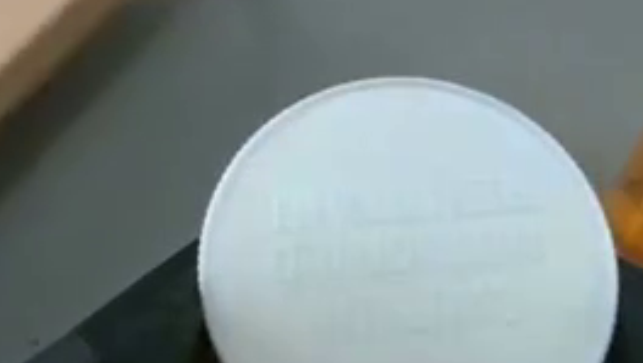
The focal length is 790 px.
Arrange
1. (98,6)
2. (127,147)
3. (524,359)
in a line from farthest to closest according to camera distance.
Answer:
(127,147)
(98,6)
(524,359)

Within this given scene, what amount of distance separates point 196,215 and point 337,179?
113mm

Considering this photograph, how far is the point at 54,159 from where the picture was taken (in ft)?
0.640

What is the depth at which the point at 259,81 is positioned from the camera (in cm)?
20.3

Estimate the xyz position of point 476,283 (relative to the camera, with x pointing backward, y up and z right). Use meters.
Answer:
(-0.075, -0.010, 0.014)

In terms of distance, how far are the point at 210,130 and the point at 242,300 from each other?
12.6 cm

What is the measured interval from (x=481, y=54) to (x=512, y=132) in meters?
0.128

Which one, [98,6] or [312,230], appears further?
[98,6]

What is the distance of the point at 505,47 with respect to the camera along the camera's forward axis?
20.7cm

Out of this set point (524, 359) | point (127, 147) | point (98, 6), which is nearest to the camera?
point (524, 359)

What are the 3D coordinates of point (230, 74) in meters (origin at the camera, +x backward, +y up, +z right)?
(-0.205, 0.028, -0.024)

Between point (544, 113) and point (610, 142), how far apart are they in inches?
0.68

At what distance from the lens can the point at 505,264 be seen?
0.076m

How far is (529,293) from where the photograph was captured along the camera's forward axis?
0.075 metres

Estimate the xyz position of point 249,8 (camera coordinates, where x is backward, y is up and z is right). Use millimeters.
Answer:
(-214, 47, -20)

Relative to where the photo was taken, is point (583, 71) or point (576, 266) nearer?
point (576, 266)

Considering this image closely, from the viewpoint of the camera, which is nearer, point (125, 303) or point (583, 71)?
point (125, 303)

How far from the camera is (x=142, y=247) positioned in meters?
0.185

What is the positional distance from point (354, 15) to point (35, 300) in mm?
108

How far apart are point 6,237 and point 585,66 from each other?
150 mm

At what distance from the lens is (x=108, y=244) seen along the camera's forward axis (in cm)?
18.5

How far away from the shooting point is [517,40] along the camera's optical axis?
0.682 ft

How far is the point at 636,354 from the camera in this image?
0.079m
